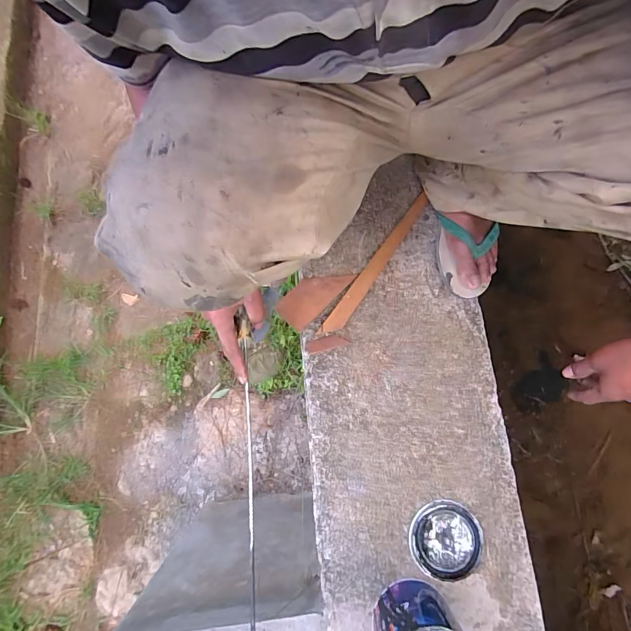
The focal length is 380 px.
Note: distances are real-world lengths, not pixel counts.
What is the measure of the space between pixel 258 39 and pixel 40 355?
1369mm

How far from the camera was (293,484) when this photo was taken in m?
1.098

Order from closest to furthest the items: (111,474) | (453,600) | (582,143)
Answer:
1. (582,143)
2. (453,600)
3. (111,474)

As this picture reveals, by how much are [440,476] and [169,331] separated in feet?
3.255

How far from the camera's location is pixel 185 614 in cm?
57.5

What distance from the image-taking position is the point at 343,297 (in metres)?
0.613

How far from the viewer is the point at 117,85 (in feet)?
5.118

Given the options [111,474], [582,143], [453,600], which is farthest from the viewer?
[111,474]

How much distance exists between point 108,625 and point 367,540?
3.327 feet

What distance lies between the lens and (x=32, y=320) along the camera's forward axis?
140.4 cm

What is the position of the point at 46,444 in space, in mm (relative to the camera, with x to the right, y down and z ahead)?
(-831, 403, 1221)

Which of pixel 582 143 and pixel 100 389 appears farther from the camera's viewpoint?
pixel 100 389

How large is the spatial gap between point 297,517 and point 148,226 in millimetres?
863

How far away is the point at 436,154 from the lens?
1.506 feet

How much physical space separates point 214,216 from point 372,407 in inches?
16.48

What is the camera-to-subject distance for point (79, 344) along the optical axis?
1.284 meters

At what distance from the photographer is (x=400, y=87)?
38.0cm

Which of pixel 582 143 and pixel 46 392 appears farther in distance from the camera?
pixel 46 392

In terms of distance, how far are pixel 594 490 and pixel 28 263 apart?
6.922ft

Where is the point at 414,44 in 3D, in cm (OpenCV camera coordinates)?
(6.4, -17.3, 24.1)

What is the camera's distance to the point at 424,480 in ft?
1.797

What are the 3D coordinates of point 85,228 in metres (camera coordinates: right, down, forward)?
(-0.838, -0.316, 1.445)

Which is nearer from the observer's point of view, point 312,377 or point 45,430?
point 312,377
